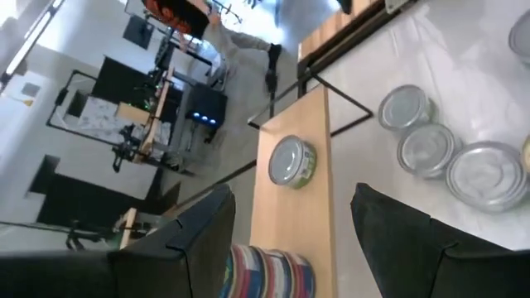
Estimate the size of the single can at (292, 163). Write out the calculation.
Actual size ≈ 7.8 cm
Opposite edges: (282, 185), (304, 140)
Size in pixels = sqrt((304 - 282)^2 + (185 - 140)^2) = 50 px
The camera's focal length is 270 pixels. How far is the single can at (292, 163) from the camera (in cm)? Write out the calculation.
Distance = focal length * actual size / size in pixels = 270 * 7.8 / 50 = 42.1 cm
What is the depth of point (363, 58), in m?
0.634
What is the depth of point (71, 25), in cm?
356.6
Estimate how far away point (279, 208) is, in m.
0.463
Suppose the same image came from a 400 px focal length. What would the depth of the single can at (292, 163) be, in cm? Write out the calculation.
Distance = focal length * actual size / size in pixels = 400 * 7.8 / 50 = 62.4 cm
